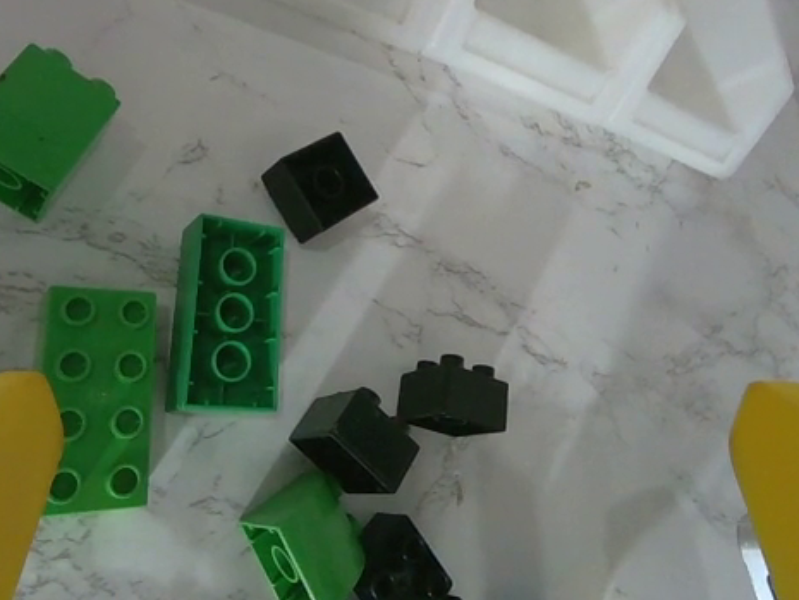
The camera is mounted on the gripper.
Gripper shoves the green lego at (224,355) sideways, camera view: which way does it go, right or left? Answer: left
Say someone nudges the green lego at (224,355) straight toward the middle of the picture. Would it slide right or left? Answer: right
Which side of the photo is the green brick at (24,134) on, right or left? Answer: left
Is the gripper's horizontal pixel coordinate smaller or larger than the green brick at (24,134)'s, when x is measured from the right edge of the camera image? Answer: smaller
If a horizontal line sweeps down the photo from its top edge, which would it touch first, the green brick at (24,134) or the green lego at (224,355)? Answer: the green brick
